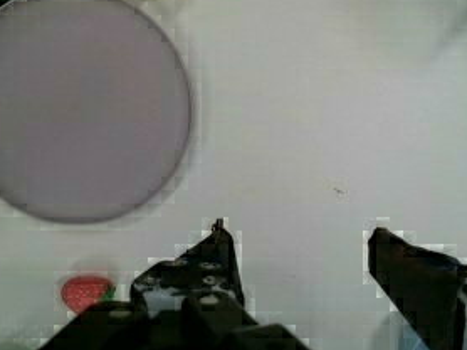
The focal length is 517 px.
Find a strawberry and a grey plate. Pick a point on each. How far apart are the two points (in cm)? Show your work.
Strawberry: at (86, 291), depth ≈ 49.3 cm
Grey plate: at (73, 104), depth ≈ 48.1 cm
Difference in the image plane ≈ 17.6 cm
Depth difference = 49.3 - 48.1 = 1.2 cm
Straight-line distance = √(difference in the image plane² + depth difference²) = √(17.6² + 1.2²) = 17.6 cm
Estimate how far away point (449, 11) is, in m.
0.524
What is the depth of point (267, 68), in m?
0.514
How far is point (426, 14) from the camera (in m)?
0.523
